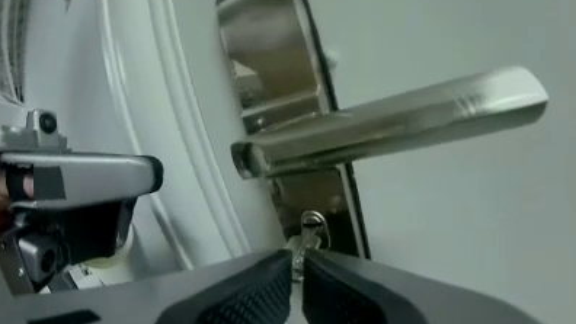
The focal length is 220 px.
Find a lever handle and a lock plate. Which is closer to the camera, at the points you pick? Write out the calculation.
Lever handle: at (406, 119), depth ≈ 6.7 cm
Lock plate: at (269, 38), depth ≈ 14.1 cm
Comparison: 6.7 < 14.1
Closer to the camera: lever handle
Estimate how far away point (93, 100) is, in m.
0.32
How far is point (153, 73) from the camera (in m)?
0.20
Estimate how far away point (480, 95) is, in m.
0.06
